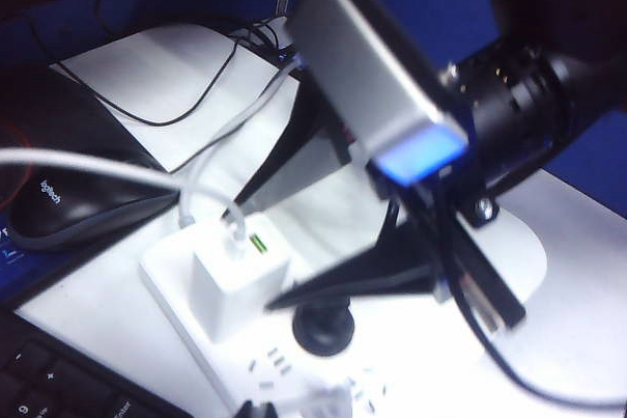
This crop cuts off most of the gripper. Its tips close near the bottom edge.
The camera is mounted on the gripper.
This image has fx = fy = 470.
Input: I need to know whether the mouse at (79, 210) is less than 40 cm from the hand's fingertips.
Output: Yes.
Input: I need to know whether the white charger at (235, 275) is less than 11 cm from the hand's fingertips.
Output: No.
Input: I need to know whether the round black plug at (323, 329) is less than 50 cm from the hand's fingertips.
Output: Yes.
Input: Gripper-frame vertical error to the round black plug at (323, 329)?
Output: 11.4 cm down.
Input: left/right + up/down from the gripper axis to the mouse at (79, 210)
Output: 13.5 cm left, then 6.1 cm down.
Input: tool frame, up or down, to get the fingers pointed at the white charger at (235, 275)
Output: Down.
